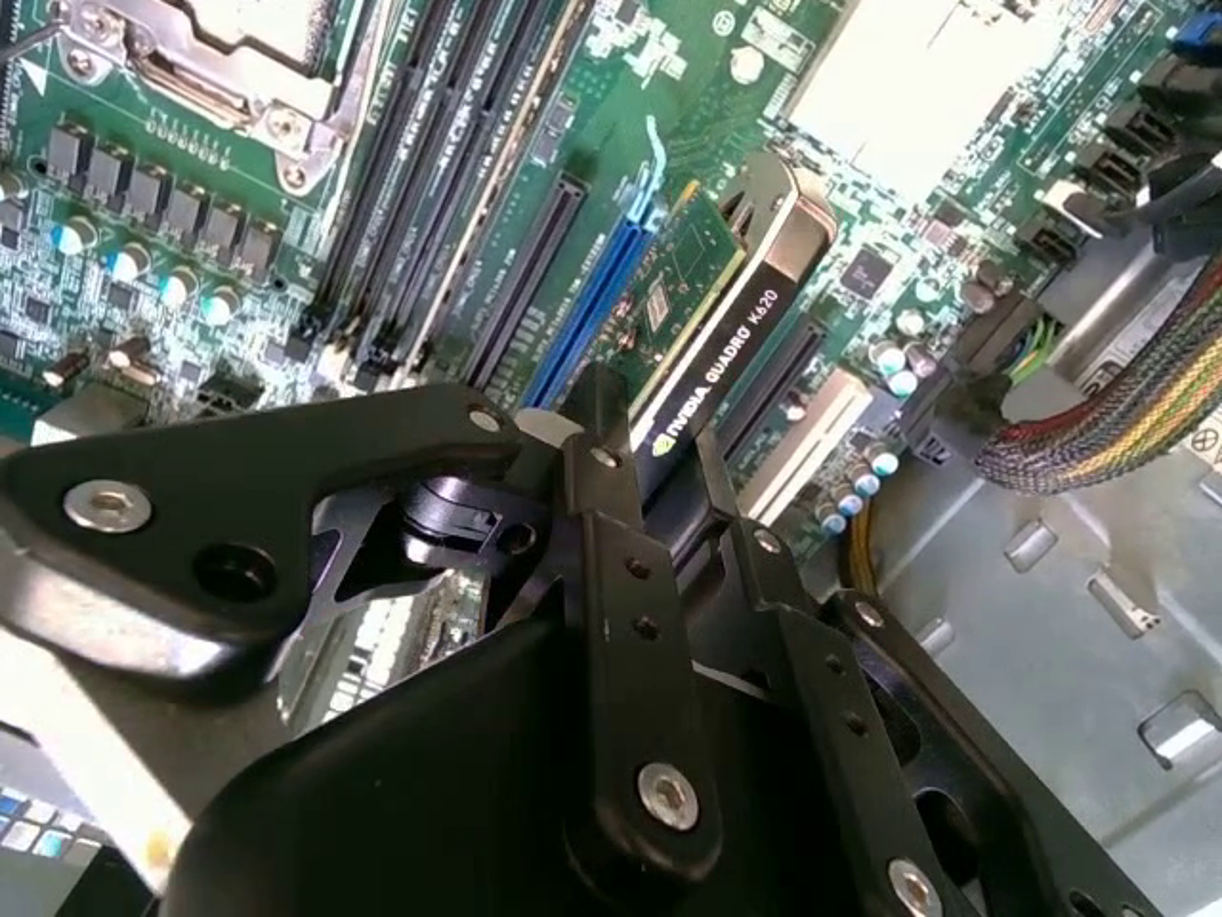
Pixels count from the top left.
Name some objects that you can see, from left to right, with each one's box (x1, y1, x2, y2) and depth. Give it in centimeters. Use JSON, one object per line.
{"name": "green motherboard", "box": [0, 0, 1191, 485], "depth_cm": 20.8}
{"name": "braided cable bundle", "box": [976, 256, 1222, 495], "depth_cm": 15.2}

